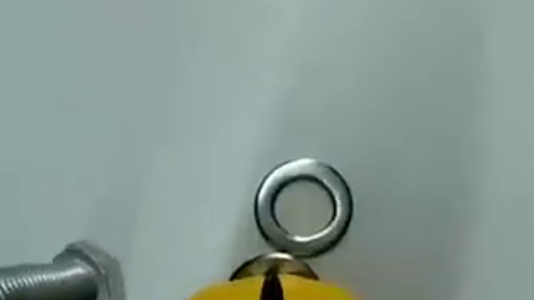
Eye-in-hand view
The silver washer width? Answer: Roughly 1.4 inches
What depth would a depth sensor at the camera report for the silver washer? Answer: Roughly 5.3 inches
